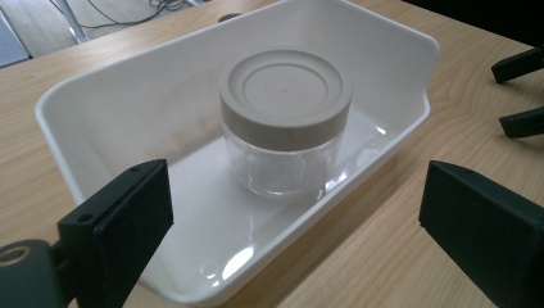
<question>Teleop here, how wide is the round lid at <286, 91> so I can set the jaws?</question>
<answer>7.1 centimeters.</answer>
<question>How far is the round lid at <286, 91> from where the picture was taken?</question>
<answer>16.7 centimeters.</answer>
